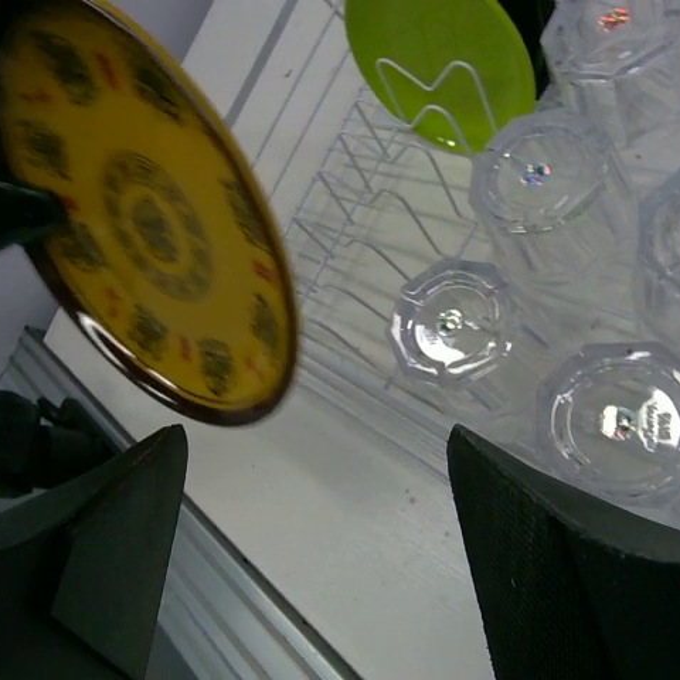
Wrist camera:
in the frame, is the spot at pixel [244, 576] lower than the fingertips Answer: yes
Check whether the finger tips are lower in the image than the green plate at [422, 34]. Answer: yes
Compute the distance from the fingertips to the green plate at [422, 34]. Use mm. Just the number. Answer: 289
